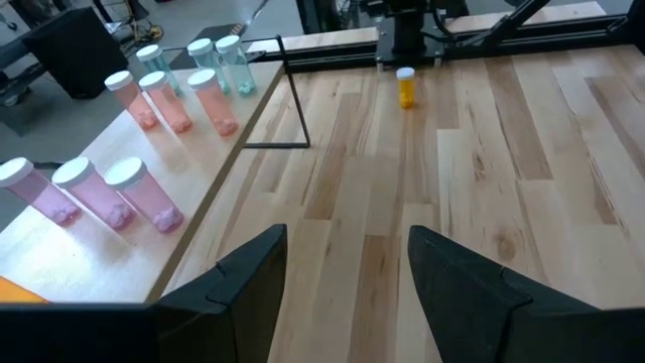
Trimming one side off the image so that the bottle located at column 77, row 177 stays in, which side goes, the left or right? Answer in JSON.
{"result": "right"}
To get rid of the white cap located at column 128, row 169 with a single half-width crop, which side should I cut away, right or left? Answer in JSON.
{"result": "left"}
